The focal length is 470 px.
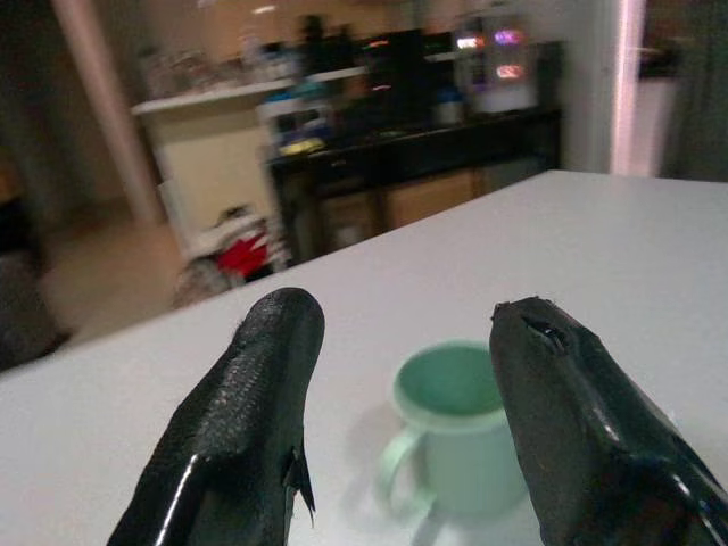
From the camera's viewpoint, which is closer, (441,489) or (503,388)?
(503,388)

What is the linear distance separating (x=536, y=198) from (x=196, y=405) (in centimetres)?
87.3

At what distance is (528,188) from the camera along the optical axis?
886 mm

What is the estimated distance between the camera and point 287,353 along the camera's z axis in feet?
0.242

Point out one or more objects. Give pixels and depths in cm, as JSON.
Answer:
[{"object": "mug", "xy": [454, 428], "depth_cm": 24.9}]

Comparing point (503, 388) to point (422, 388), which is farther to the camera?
point (422, 388)

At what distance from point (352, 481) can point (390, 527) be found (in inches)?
1.66

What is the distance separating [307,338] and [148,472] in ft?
0.119

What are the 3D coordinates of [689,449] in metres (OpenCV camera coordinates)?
(0.042, 0.023, 0.060)

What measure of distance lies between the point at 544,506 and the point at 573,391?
0.93 inches

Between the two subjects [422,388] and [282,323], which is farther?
[422,388]

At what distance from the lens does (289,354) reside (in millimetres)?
74

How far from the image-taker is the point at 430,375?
30.4cm

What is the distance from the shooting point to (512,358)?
0.091 meters

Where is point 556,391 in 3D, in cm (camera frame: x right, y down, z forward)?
(2.9, 1.8, 7.1)

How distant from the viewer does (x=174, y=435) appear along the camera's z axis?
0.200ft

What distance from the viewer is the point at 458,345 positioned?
305 mm

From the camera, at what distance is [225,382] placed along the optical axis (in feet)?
0.217
